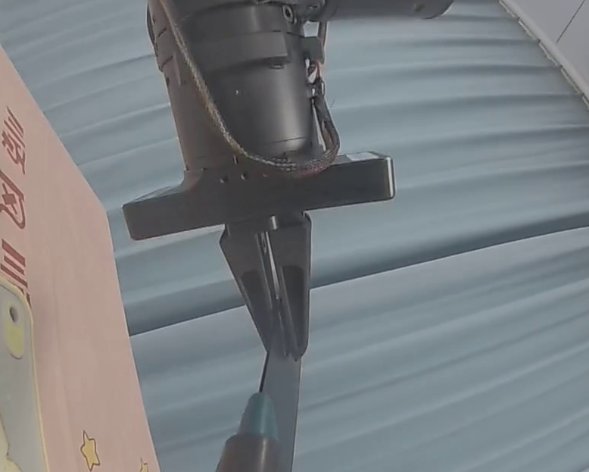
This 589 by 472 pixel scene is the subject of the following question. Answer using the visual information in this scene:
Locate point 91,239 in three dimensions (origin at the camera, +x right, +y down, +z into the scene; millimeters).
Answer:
(-289, -6, 525)

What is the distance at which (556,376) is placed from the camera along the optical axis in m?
1.107

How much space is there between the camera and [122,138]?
137.8cm

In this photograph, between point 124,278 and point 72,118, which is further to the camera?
point 72,118

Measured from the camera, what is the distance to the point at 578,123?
5.532ft

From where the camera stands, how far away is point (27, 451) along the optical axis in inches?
7.77

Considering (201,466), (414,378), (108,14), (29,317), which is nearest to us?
(29,317)

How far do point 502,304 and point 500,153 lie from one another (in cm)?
62.2

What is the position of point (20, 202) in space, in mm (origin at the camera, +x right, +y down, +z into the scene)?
(-254, -43, 324)

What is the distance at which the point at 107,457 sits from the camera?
12.83 inches

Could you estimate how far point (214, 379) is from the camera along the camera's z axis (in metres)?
0.987

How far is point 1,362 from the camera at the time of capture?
210 mm

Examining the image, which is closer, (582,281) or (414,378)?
(414,378)

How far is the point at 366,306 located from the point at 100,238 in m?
0.798

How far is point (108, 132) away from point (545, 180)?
1.676 meters

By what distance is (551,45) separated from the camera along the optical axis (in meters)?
1.921

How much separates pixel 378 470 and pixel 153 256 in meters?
0.896

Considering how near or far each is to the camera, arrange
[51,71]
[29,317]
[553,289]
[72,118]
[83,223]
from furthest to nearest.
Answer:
[51,71] → [72,118] → [553,289] → [83,223] → [29,317]

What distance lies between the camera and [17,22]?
70.10 inches

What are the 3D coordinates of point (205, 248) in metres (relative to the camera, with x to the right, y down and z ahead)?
(-0.262, 0.033, 1.155)

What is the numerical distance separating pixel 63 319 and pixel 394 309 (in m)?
0.981

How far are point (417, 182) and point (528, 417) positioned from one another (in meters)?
0.844

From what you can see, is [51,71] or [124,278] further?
[51,71]
